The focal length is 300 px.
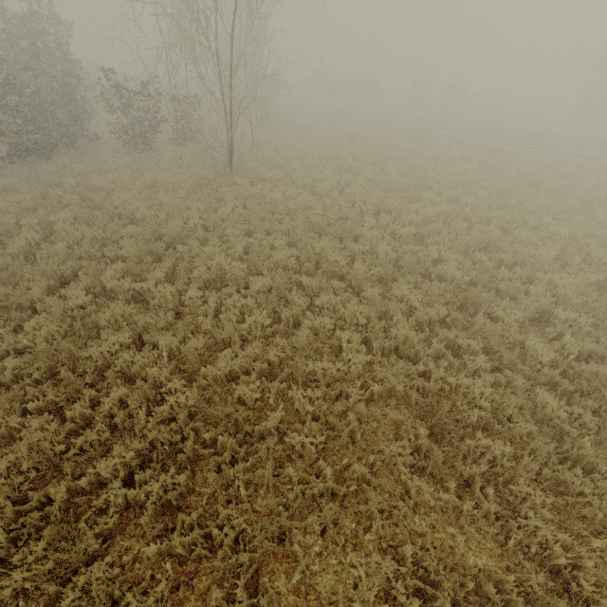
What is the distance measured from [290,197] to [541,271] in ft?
28.3

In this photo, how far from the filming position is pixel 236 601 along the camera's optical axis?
3.10 m

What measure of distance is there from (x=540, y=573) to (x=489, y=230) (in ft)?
30.0

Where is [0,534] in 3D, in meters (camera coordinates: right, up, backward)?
(-3.52, -2.68, -3.53)

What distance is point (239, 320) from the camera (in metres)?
6.79

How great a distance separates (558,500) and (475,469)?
3.21 ft

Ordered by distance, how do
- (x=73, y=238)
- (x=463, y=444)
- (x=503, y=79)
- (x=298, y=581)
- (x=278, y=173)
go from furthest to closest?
(x=503, y=79)
(x=278, y=173)
(x=73, y=238)
(x=463, y=444)
(x=298, y=581)

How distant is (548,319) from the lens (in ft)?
22.9

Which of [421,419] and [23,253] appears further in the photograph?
[23,253]

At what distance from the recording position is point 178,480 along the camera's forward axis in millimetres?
3973

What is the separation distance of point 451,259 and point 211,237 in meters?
7.01

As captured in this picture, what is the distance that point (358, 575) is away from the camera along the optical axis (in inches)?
139

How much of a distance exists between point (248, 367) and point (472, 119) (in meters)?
34.3

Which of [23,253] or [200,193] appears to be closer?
[23,253]

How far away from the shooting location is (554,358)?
584cm

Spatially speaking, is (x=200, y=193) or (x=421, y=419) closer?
(x=421, y=419)

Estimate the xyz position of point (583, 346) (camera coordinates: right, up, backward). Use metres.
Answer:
(5.58, -0.86, -6.04)

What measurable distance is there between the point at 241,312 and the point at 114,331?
261 cm

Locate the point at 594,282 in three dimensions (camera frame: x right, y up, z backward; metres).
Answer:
(7.27, 0.53, -7.59)

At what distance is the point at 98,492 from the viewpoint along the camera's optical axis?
13.6 feet

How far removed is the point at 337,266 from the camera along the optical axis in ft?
26.5

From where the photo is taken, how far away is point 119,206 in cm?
1071

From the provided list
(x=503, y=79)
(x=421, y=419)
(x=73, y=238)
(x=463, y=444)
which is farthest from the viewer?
(x=503, y=79)
